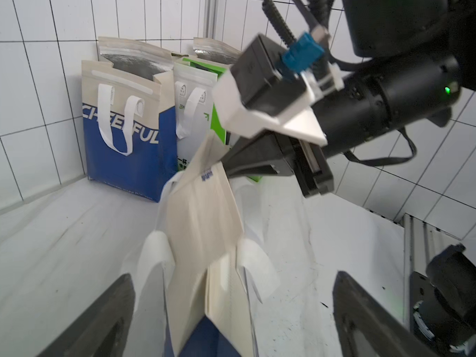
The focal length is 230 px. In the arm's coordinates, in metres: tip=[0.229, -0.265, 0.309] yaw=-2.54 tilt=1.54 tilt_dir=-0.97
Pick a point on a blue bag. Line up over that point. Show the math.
Blue bag: at (130, 141)
Going straight down, the gripper lands: below the image
Error right in the image ~ -0.177 m
Error up in the image ~ 0.366 m
Image right, in the arm's axes = (cos(yaw), sin(yaw)) = (cos(-2.54), sin(-2.54)) = (-0.824, -0.566)
Image up, in the arm's axes = (-sin(yaw), cos(yaw)) = (0.566, -0.824)
Move = error right * image right + error up * image up = -0.177 * (-0.824, -0.566) + 0.366 * (0.566, -0.824) = (0.353, -0.201) m
Target = tip + move = (0.229, -0.265) + (0.353, -0.201) = (0.582, -0.466) m
Distance to move = sqrt(0.353**2 + (-0.201)**2) = 0.406 m
Lined up already (within 0.02 m)? 0.406 >= 0.02, so no
